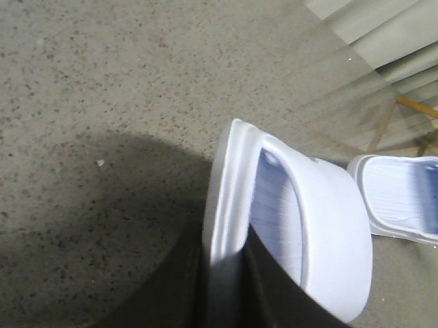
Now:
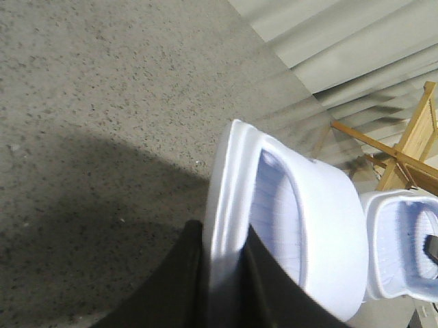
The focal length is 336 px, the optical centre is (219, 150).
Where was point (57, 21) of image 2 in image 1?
[124, 36]
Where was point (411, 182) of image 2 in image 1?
out of view
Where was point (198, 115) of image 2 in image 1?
[257, 110]
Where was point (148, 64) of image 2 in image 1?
[207, 64]
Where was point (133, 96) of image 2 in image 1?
[195, 99]
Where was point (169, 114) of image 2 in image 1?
[230, 113]
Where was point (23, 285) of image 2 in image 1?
[117, 289]
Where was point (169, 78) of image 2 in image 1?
[227, 76]
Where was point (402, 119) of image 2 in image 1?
out of view
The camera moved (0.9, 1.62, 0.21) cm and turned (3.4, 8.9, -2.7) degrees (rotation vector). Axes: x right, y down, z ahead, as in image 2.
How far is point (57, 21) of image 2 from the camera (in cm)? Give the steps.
In image 1: (124, 36)
Lens distortion: small
With the camera's turn undone = (124, 36) rotated by (-3.4, -8.9, 2.7) degrees = (72, 46)
Shift in y = 46 − 21 = 25 px
Pixels from centre = 46 − 150 = -104 px
Depth = (focal length × move down − pixels from centre × move ahead) ÷ shift = (336 × 1.62 − (-104) × 0.21) ÷ 25 = (544.32 − (-21.84)) ÷ 25 = 566.16 ÷ 25 = 22.6 cm
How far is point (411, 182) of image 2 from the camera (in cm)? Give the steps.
In image 1: out of view, so can't triangulate
Estimated depth ≈ 115.2 cm
